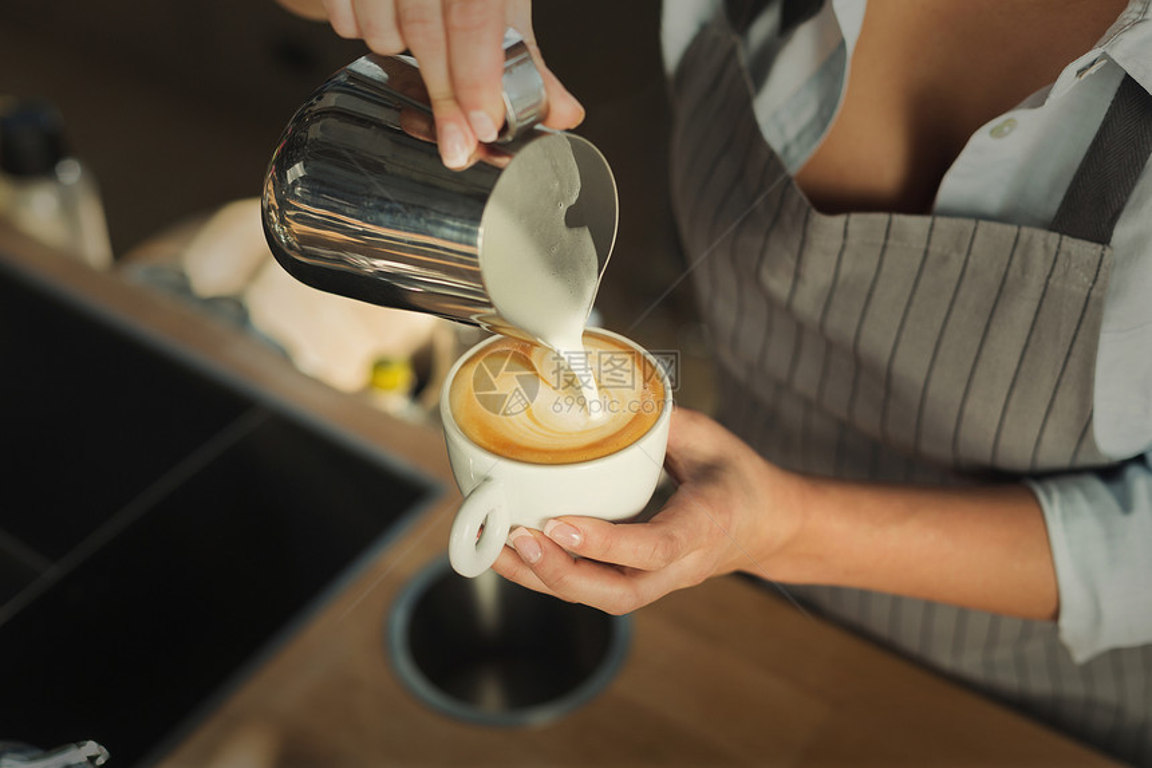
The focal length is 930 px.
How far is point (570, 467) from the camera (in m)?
0.483
